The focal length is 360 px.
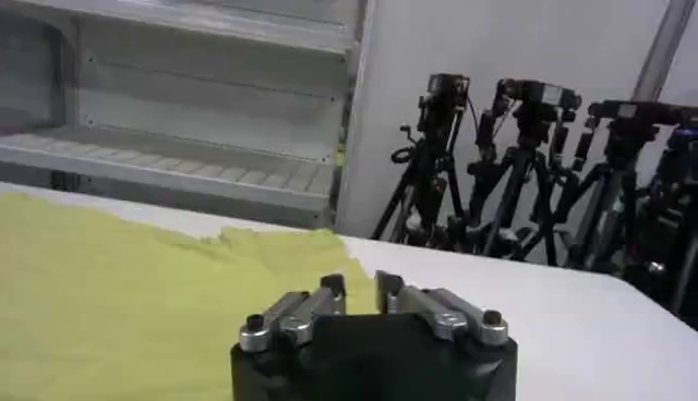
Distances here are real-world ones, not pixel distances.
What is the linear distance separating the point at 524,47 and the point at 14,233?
1.453m

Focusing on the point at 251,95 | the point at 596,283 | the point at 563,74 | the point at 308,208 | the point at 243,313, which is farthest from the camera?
the point at 563,74

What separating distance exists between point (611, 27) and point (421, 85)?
696 millimetres

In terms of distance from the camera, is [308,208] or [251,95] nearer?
[308,208]

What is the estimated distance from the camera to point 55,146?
3.073 feet

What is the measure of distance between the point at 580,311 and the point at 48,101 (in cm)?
147.8

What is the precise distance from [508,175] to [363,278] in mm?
783

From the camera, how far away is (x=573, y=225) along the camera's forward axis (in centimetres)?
124.9

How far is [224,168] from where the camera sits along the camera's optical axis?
993 millimetres

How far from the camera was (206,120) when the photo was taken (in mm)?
1187

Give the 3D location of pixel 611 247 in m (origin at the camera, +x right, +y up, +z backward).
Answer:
(0.711, -0.111, -0.986)

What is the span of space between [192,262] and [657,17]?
65.86 inches

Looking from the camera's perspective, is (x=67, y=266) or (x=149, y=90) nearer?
(x=67, y=266)

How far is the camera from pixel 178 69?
1.142 metres

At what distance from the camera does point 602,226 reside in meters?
0.966

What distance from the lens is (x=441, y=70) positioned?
129.1cm

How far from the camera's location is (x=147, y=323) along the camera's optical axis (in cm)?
28.4

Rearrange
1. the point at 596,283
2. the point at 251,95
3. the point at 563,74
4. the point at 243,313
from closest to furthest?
the point at 243,313 → the point at 596,283 → the point at 251,95 → the point at 563,74

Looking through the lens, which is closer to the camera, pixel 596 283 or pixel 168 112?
pixel 596 283

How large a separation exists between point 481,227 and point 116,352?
0.951 metres

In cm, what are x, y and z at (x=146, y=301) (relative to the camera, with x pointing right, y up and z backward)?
(-17.7, -8.0, -30.8)

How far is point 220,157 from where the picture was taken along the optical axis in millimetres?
1086

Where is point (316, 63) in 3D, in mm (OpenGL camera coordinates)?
(-114, 450, -1128)
